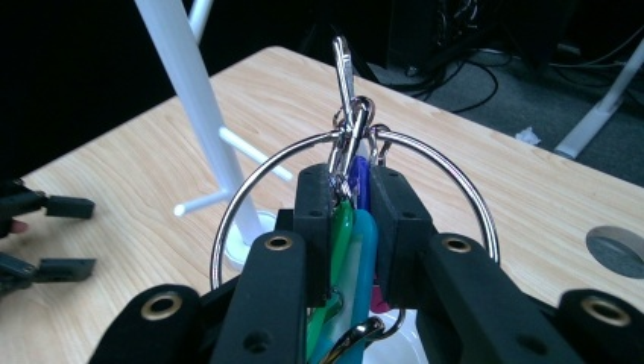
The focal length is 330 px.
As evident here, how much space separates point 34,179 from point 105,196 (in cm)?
11.5

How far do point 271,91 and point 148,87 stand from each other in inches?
20.86

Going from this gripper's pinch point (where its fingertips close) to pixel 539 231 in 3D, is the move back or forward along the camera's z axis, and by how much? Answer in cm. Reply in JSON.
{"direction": "forward", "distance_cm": 17.8}

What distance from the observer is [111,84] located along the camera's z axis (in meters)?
0.771

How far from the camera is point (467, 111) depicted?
57.07 inches

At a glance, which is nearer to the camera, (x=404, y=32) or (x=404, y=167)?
(x=404, y=167)

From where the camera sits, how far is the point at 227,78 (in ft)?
1.715

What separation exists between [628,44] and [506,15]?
1.619 ft

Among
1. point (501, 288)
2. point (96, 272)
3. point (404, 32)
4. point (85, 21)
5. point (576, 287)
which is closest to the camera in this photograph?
point (501, 288)

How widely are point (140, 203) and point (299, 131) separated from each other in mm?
200

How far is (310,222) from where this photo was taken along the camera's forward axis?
7.6 cm

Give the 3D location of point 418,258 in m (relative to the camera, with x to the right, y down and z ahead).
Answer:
(0.022, 0.018, 0.076)

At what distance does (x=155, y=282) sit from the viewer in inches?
11.53

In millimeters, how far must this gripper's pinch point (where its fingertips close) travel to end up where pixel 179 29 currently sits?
120

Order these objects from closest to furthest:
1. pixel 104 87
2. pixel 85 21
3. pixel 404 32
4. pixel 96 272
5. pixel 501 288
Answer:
pixel 501 288
pixel 96 272
pixel 85 21
pixel 104 87
pixel 404 32

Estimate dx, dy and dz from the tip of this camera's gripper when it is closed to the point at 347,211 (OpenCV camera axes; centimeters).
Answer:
(-0.2, 0.2, -2.1)

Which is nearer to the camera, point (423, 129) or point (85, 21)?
point (423, 129)

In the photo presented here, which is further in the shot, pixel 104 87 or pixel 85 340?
pixel 104 87

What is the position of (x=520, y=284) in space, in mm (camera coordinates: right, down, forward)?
(158, 82, 261)

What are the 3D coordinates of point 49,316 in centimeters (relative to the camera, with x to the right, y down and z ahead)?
(-23.4, 11.6, 28.2)

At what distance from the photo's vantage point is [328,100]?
454mm

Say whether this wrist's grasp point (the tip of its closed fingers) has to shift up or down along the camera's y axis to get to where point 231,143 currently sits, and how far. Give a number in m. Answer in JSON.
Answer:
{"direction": "up", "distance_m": 0.031}

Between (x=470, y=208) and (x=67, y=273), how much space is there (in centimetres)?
36.3

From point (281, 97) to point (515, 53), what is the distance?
1.684 metres

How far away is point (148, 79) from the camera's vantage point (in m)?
0.835

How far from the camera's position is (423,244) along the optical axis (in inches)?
3.01

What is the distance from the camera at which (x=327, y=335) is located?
0.258ft
